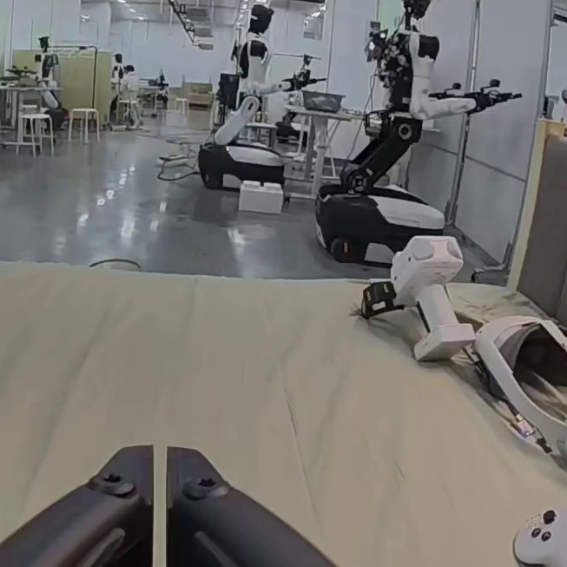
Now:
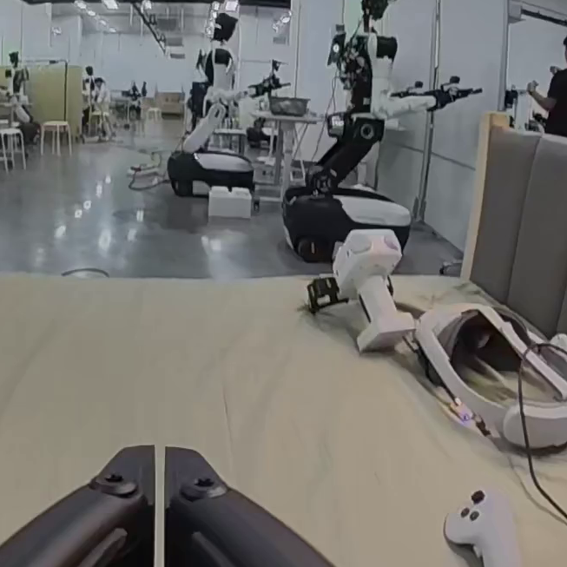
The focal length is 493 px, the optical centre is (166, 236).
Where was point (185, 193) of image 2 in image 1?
[215, 185]
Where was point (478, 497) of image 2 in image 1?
[549, 517]
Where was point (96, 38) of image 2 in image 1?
[125, 26]
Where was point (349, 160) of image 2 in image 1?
[386, 160]
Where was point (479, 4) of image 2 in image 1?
[519, 7]
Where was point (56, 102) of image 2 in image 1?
[84, 88]
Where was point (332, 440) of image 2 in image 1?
[401, 453]
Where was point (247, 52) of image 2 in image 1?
[278, 45]
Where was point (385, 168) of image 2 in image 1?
[416, 169]
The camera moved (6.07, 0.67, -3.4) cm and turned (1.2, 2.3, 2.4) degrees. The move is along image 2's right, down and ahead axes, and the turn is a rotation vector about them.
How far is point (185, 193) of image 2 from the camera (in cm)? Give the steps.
In image 1: (215, 185)
Lens distortion: small
Corrected for the turn = (215, 185) rotated by (-1.2, -2.3, -2.4) degrees = (193, 194)
Shift in x = 193 - 185 = 8 px, too small to triangulate
Depth by eye ≈ 402.3 cm
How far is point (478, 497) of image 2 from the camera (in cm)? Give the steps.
In image 1: (549, 517)
Lens distortion: too large to triangulate
Depth by eye ≈ 35.7 cm
